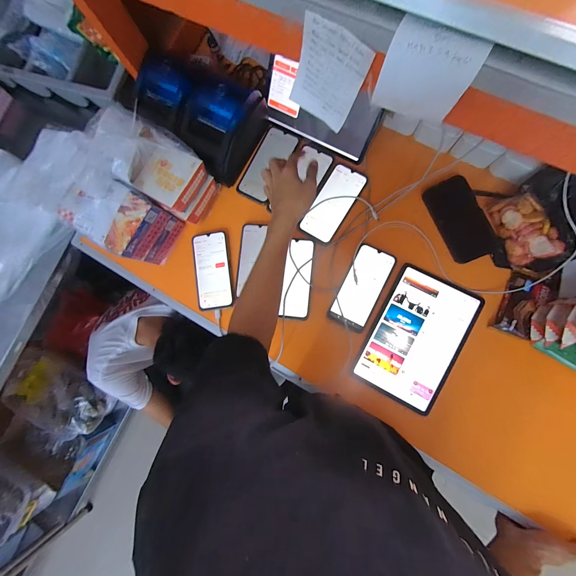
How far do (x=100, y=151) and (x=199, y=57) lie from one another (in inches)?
12.17

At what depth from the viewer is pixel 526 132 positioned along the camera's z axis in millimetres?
244

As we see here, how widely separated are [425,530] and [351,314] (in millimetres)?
340

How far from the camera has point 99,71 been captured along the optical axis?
2.053 feet

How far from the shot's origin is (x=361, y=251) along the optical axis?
19.86 inches

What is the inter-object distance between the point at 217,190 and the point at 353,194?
0.299 meters

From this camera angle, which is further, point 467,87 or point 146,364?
point 146,364

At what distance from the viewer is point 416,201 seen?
1.667 ft

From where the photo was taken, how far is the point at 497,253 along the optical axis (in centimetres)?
48.3

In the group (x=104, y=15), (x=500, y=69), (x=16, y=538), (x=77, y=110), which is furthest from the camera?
(x=16, y=538)

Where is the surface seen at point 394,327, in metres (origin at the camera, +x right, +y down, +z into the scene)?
(0.210, 0.078, 0.491)

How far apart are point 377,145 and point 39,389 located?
1.699 m

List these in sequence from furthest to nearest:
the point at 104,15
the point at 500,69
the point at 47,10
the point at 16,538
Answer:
the point at 16,538
the point at 47,10
the point at 104,15
the point at 500,69

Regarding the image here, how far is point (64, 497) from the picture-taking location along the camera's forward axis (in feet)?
3.794

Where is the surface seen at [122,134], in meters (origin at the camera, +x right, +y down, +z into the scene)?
(-0.288, -0.267, 0.434)

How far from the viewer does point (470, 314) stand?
0.474m

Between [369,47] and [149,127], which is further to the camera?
[149,127]

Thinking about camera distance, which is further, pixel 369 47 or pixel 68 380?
pixel 68 380

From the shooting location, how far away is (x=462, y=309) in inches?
18.78

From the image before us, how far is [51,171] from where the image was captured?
1.970ft

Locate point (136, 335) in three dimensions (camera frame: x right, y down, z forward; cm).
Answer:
(-45.3, 14.3, 74.8)

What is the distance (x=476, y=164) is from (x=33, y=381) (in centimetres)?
182.9

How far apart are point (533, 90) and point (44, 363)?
1.748 metres
